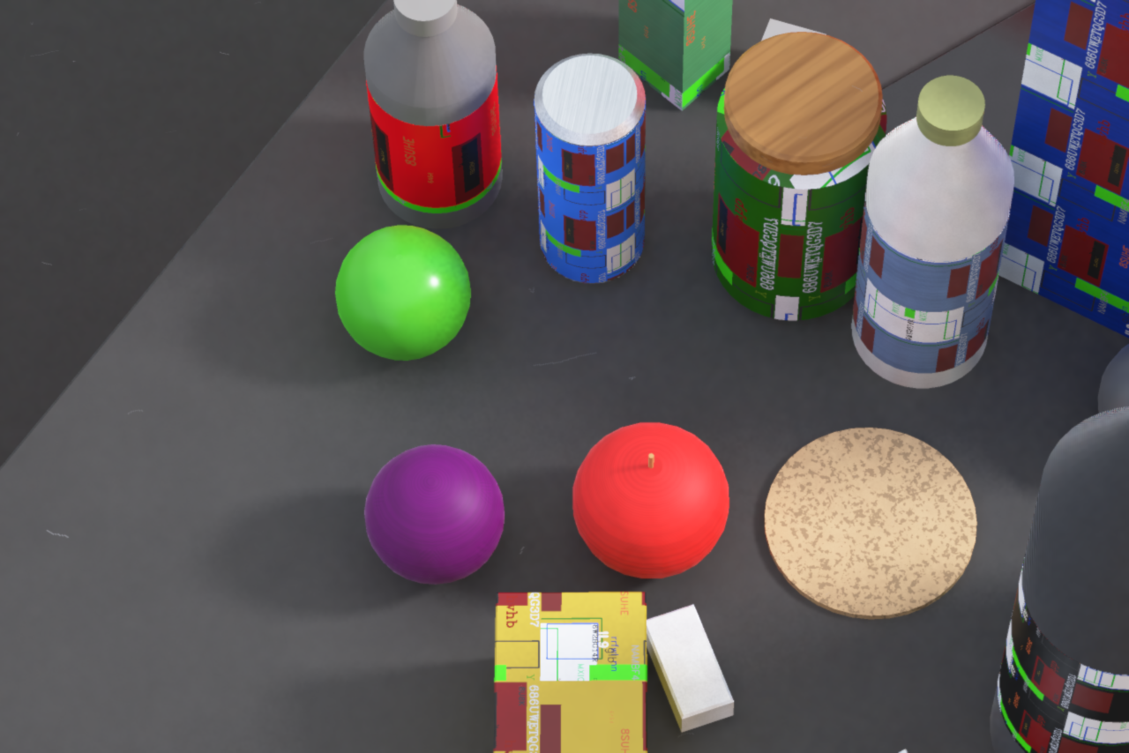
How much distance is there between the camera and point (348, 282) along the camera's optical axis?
1.717m

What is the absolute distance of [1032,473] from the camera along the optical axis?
5.643 ft

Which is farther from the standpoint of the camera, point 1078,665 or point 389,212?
point 389,212

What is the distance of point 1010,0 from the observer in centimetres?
186.0

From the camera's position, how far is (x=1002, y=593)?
1.688 meters

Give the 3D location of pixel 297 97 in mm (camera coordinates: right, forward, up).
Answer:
(-196, 2580, 205)

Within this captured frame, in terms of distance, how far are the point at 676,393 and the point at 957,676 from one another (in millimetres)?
203

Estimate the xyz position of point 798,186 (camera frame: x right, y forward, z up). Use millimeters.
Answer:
(110, 1653, 89)

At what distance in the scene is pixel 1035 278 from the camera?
1759 mm

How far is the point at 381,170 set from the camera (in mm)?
1778

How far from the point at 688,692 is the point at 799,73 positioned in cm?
29.6

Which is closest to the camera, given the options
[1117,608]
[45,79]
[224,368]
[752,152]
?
[1117,608]

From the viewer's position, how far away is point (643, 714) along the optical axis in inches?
62.31

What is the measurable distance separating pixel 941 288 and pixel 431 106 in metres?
0.261

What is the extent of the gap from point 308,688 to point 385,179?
10.72 inches

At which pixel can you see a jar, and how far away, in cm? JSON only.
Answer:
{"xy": [794, 174], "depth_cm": 164.8}

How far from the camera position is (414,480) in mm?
1649

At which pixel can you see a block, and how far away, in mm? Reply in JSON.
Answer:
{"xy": [688, 668], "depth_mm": 1652}

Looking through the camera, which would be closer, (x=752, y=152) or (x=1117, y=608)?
(x=1117, y=608)
